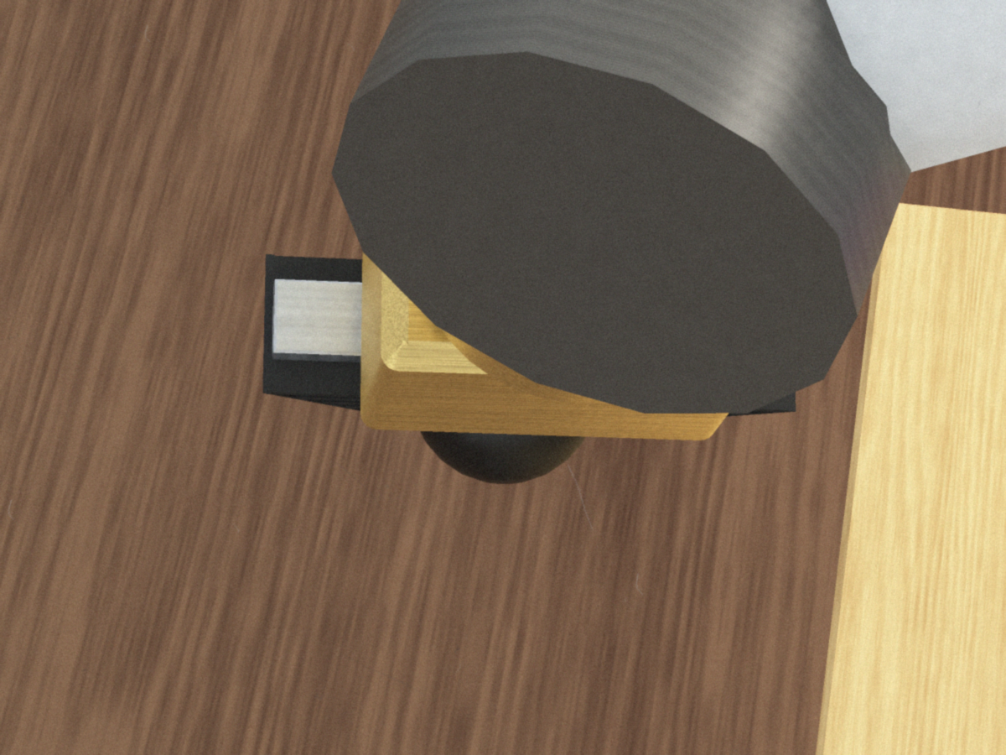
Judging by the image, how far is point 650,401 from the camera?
516 millimetres

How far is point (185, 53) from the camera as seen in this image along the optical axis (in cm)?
197.3

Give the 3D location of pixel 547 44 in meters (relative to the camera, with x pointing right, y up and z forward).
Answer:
(0.006, 0.045, 0.460)

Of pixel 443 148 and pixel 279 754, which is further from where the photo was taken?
pixel 279 754

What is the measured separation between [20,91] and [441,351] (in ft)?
4.540

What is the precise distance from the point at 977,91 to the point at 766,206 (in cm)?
3.6

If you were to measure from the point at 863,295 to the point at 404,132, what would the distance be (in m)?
0.069

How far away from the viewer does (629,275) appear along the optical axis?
49.2 cm

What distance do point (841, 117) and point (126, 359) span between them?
139.8cm

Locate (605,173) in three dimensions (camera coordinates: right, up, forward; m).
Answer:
(0.014, 0.029, 0.475)

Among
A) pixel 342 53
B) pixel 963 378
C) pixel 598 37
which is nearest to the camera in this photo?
pixel 598 37

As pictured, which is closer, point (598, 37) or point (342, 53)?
point (598, 37)

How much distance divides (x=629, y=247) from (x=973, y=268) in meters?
0.484

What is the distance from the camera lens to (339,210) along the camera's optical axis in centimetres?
190.3

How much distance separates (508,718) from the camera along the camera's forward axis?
5.616 ft

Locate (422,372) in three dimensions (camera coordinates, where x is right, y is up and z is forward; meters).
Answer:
(-0.014, 0.001, 0.614)

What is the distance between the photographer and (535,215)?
489mm

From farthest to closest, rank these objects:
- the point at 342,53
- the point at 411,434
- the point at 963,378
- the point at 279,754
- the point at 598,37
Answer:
the point at 342,53
the point at 411,434
the point at 279,754
the point at 963,378
the point at 598,37

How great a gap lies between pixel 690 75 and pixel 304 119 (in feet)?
4.898

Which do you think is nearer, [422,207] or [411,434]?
[422,207]

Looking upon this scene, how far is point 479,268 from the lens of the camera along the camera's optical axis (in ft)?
1.653

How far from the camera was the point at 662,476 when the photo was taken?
70.59 inches

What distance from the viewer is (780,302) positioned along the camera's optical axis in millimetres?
485
